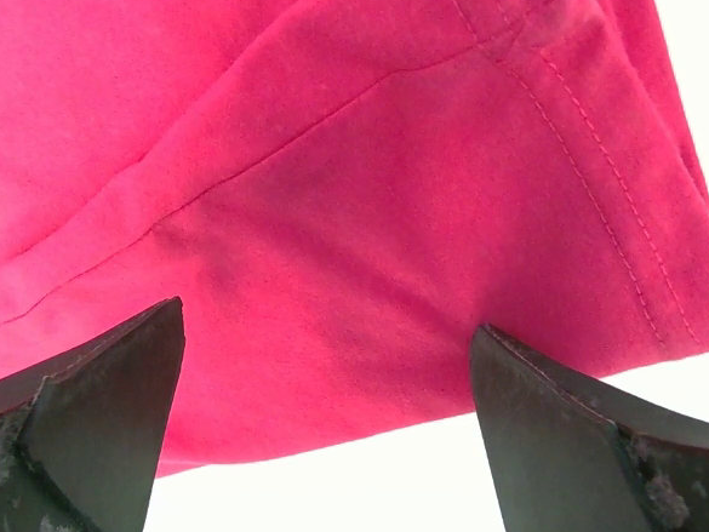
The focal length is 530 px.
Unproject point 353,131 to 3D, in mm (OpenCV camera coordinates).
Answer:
(0, -33, 131)

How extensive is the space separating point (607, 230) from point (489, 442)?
0.194 feet

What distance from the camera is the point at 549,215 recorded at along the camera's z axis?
12.9cm

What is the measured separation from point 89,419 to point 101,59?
10.2 centimetres

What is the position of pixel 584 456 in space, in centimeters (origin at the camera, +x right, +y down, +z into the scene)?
(3.6, 3.0, 8.3)

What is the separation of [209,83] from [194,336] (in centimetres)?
7.8

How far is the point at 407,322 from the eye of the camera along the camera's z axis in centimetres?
14.6

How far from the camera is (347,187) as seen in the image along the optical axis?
137 mm

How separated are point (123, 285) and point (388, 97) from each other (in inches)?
3.96

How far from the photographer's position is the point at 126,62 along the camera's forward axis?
14.2 centimetres

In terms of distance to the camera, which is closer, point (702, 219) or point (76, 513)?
point (76, 513)

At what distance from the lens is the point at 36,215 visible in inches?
6.49

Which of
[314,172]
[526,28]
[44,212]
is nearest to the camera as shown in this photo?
[526,28]

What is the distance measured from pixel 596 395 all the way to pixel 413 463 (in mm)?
100

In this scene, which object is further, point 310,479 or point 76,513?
point 310,479

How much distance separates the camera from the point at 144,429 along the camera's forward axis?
0.387ft

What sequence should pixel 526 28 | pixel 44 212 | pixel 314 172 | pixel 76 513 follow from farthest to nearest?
1. pixel 44 212
2. pixel 314 172
3. pixel 526 28
4. pixel 76 513

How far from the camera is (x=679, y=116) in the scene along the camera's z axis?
0.120 metres

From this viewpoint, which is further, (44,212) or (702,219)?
(44,212)

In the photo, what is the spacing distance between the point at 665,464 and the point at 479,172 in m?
0.081

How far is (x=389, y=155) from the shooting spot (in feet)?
0.433

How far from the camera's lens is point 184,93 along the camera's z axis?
14.1cm

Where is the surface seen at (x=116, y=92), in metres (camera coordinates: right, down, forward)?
(-0.067, -0.049, 0.146)
